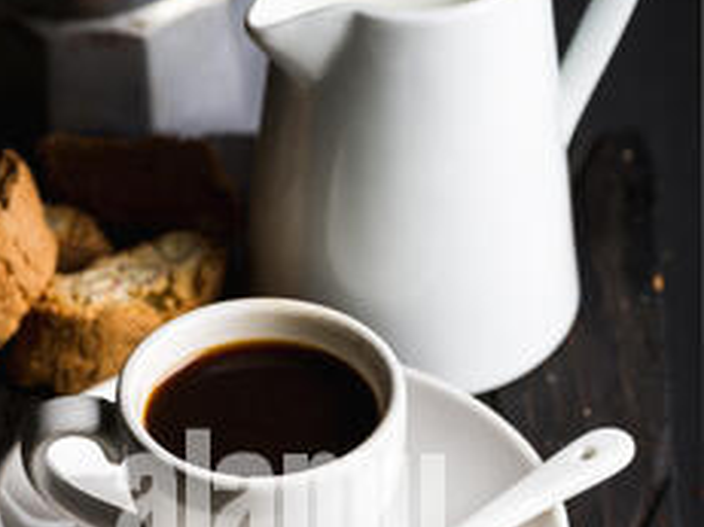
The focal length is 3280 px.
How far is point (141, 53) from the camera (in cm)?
82.3
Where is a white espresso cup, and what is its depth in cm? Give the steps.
Pixel: (236, 510)
Edge pixels: (22, 449), (391, 491)
Apparent size = sqrt((391 - 22)^2 + (491 - 449)^2) = 371 px
True size ≈ 7.6 cm
Distance = focal length * true size / apparent size = 3280 * 7.6 / 371 = 67.2 cm
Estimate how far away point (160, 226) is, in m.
0.794
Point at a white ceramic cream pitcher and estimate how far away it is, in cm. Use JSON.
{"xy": [437, 108], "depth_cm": 70.9}
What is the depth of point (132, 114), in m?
0.839
